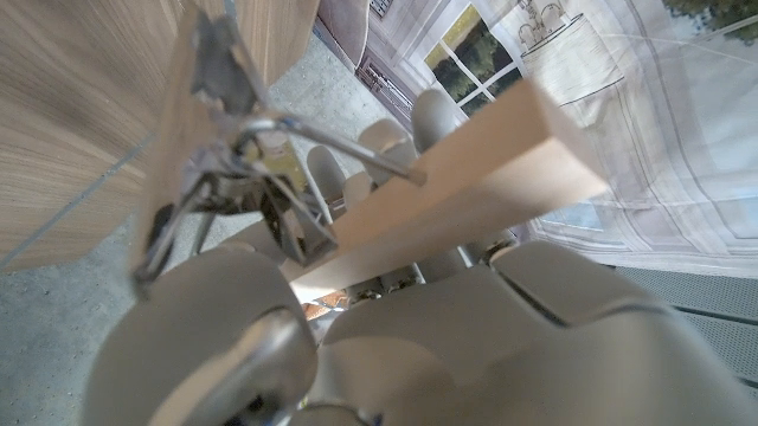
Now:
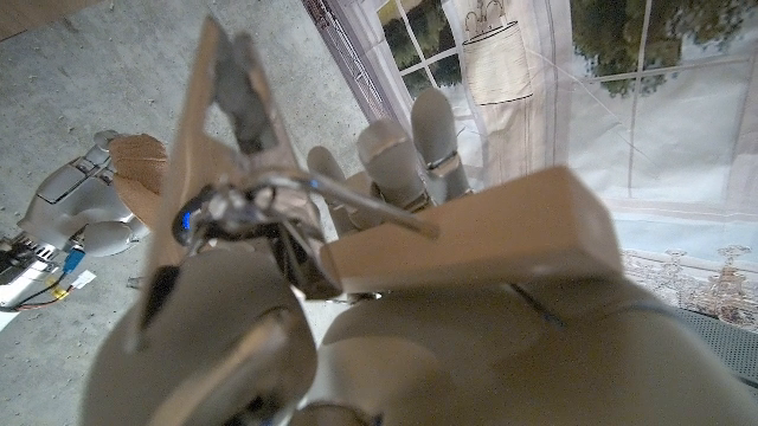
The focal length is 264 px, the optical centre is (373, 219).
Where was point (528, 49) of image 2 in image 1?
[605, 34]
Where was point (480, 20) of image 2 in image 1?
[536, 28]
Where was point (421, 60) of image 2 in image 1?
[477, 86]
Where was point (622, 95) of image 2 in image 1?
out of view
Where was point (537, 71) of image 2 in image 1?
[623, 52]
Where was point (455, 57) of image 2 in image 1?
[515, 71]
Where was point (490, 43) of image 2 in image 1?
[554, 44]
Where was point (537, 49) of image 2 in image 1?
[616, 30]
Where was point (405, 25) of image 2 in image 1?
[455, 61]
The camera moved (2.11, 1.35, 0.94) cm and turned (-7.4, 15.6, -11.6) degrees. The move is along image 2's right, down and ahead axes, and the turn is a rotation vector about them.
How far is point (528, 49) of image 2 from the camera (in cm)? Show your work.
In image 1: (605, 34)
Lens distortion: small, but non-square pixels can throw off triangulation
Depth: about 39.7 cm
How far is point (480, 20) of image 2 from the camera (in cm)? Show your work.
In image 1: (536, 28)
Lens distortion: small, but non-square pixels can throw off triangulation
Depth: about 42.3 cm
